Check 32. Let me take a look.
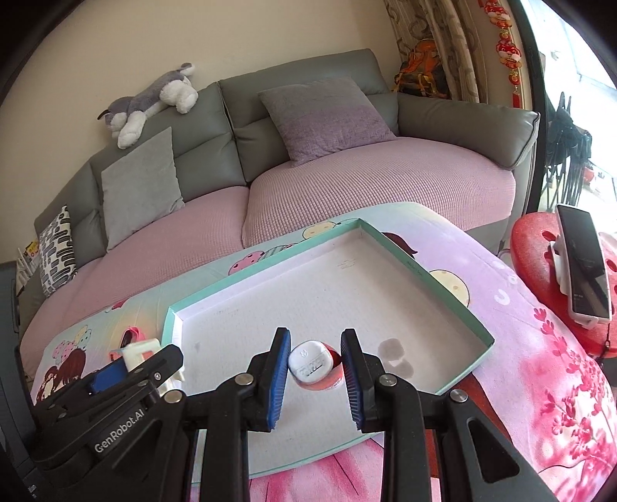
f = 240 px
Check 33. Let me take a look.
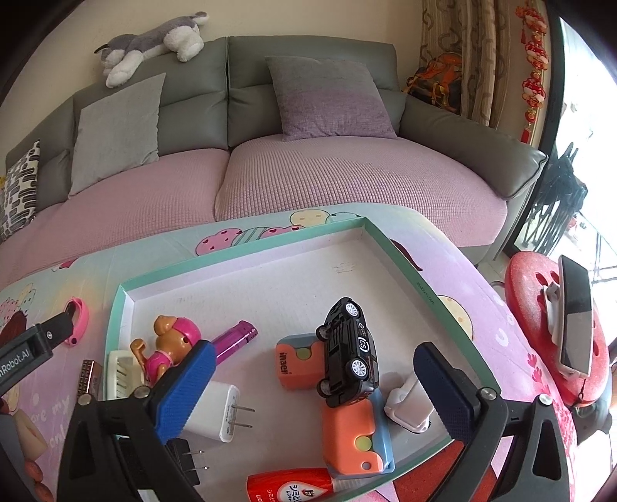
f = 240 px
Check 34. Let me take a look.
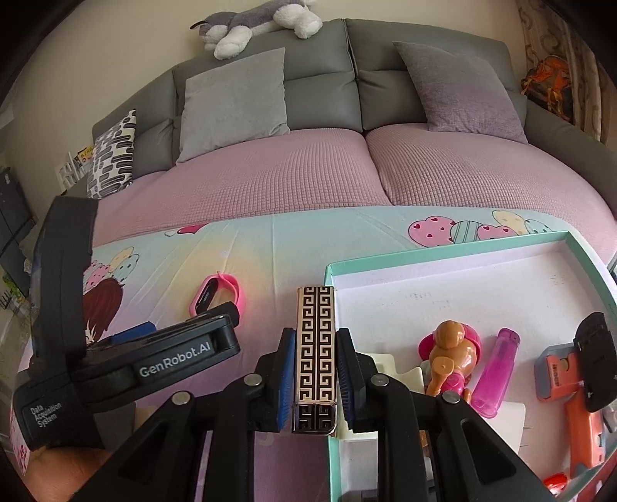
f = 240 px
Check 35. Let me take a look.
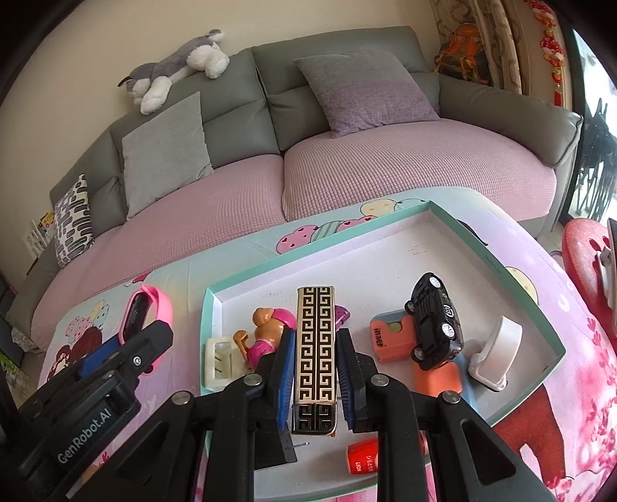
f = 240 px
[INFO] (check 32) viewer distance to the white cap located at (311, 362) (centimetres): 11
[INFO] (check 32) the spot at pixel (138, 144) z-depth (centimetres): 72
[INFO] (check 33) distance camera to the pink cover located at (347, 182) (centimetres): 43
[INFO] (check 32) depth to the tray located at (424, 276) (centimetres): 22
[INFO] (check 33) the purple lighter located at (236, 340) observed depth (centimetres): 17
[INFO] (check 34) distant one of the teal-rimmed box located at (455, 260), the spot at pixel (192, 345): teal-rimmed box located at (455, 260)
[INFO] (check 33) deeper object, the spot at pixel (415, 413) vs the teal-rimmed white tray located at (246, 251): teal-rimmed white tray located at (246, 251)
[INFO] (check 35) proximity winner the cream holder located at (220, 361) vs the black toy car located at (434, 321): black toy car
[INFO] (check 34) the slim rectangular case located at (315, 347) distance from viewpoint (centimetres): 11
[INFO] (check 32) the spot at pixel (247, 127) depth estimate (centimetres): 83
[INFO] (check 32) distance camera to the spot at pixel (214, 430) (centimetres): 5
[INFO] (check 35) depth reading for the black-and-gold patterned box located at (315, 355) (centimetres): 11
